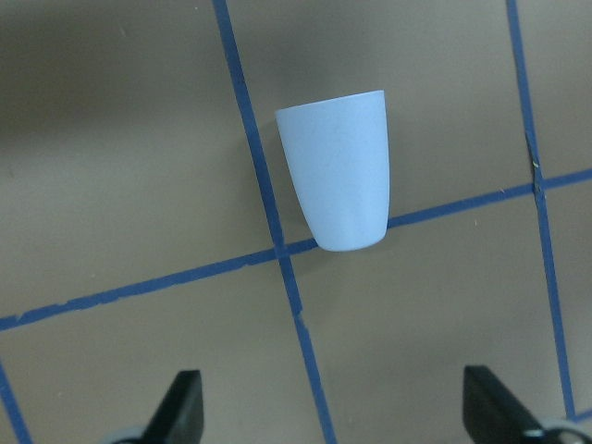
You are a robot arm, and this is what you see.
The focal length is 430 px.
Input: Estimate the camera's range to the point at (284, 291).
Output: approx. 35.9 centimetres
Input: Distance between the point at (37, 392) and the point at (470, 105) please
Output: approx. 42.4 centimetres
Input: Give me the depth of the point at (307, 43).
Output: approx. 33.8 centimetres
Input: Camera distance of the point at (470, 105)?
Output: approx. 36.6 centimetres
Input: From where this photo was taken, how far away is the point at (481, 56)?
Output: approx. 36.2 centimetres
